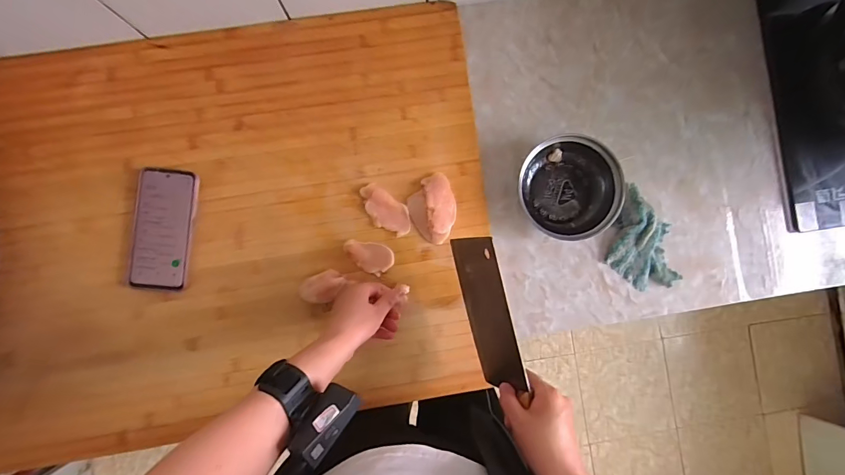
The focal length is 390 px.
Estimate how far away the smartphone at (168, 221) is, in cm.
54.2
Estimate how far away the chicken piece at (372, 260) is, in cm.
55.4
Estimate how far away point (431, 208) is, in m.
0.543
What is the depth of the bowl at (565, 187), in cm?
56.2
